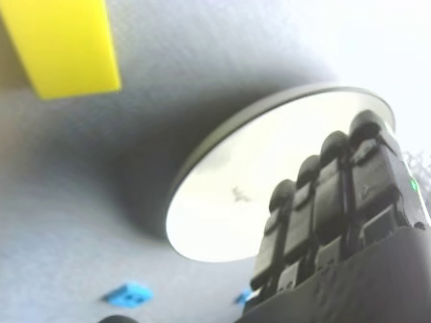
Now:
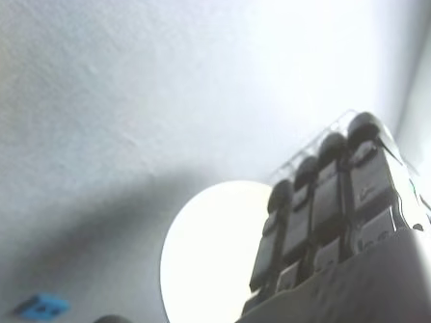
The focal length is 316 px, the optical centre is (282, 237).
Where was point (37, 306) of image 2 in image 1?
[124, 294]
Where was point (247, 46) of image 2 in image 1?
[392, 34]
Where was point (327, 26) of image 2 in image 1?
out of view
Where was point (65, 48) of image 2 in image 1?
[210, 31]
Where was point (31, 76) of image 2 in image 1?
[169, 63]
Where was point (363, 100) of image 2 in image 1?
out of view
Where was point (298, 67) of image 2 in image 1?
out of view
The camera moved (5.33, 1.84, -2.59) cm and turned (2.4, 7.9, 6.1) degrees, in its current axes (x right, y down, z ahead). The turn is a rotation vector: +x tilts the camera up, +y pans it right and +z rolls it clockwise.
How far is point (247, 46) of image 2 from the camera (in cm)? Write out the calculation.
Match in image 1: (392, 34)
Lens distortion: small
Corrected for the turn = (392, 34) rotated by (-2.4, -7.9, -6.1) degrees = (323, 51)
Parallax in x = 323 - 247 = 76 px
Pixels from centre = 323 - 282 = 41 px
Depth = (focal length * move right - pixels from centre * move ahead) / parallax = (316 * 5.33 - 41 * (-2.59)) / 76 = (1684.28 - (-106.19)) / 76 = 1790.47 / 76 = 23.6 cm
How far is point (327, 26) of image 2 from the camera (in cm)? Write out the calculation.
Match in image 1: out of view, so can't triangulate
Estimated depth ≈ 27.1 cm
